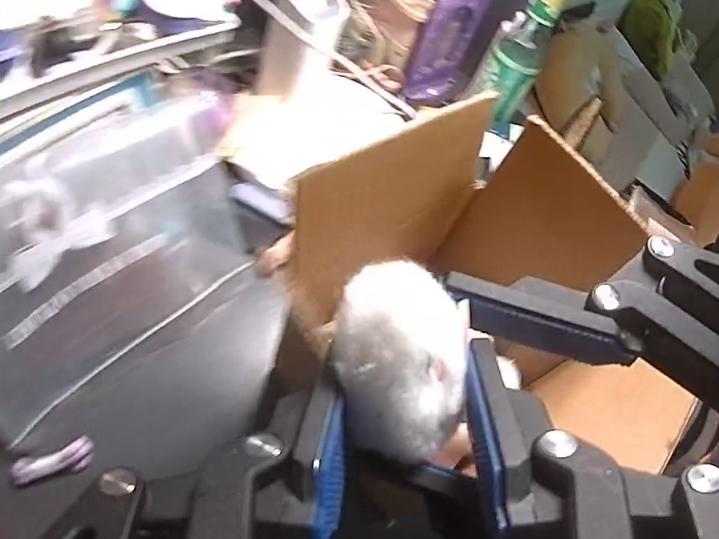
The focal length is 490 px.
Which side of the green bottle at <511, 66> do I nudge, left or right, so it ends up farther from the middle of the image?
left
If the green bottle at <511, 66> had to be moved to sit on the centre marker, should it go left or right?
left
Using a camera frame where z increases straight out from the lens, is the z value of the white fluffy plush at <400, 349> smaller than that of the green bottle at <511, 66>?
yes
